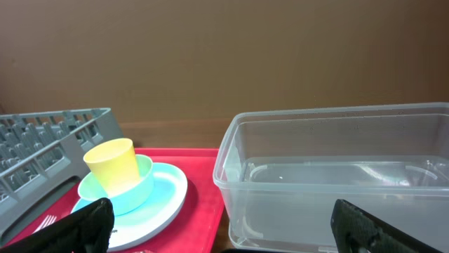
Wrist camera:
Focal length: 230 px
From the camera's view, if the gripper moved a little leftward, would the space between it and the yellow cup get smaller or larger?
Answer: smaller
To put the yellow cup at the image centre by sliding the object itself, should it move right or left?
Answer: right
